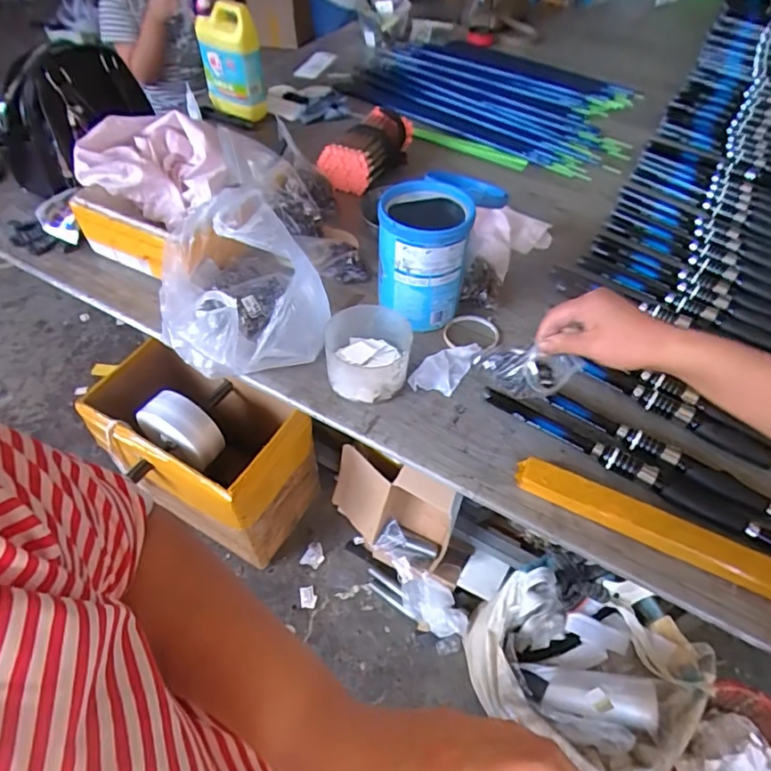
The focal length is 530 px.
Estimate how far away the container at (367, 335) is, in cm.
71.0
